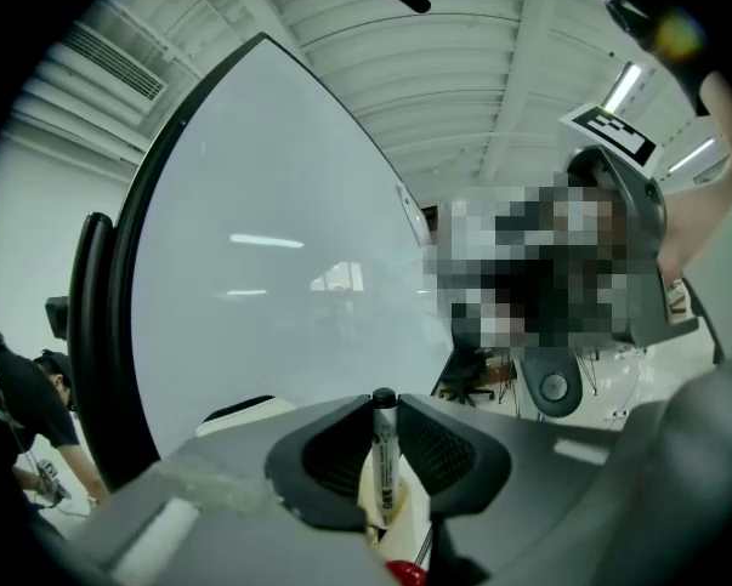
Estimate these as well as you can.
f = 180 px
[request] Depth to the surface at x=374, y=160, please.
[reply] Estimated at 21.5 in.
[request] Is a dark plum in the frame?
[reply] no
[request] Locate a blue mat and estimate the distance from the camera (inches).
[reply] I can't spot any blue mat.
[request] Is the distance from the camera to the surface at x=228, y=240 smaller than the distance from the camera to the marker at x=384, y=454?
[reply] no
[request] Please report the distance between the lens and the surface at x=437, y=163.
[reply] Estimated at 72.7 in.
